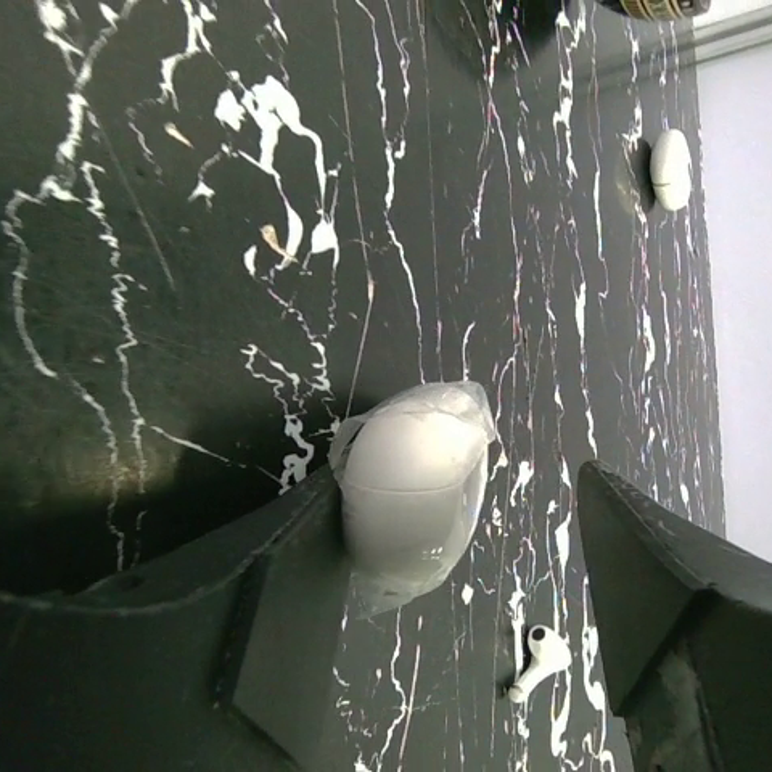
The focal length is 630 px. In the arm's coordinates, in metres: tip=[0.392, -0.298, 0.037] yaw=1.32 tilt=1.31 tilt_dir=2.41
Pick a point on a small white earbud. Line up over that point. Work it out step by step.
Small white earbud: at (552, 655)
Where the gripper would land: (373, 474)
Gap right in the image ≈ 0.100 m
Gap up in the image ≈ -0.063 m
Image right, in the arm's axes = (cos(yaw), sin(yaw)) = (cos(1.32), sin(1.32)) = (0.248, 0.969)
Image up, in the arm's axes = (-sin(yaw), cos(yaw)) = (-0.969, 0.248)
Move = gap right * image right + gap up * image up = 0.100 * (0.248, 0.969) + (-0.063) * (-0.969, 0.248) = (0.086, 0.081) m
Goal = tip + move = (0.392, -0.298) + (0.086, 0.081) = (0.478, -0.217) m
Distance to move = sqrt(0.086^2 + 0.081^2) = 0.118 m
Already lined up (within 0.02 m)? 0.118 >= 0.02, so no
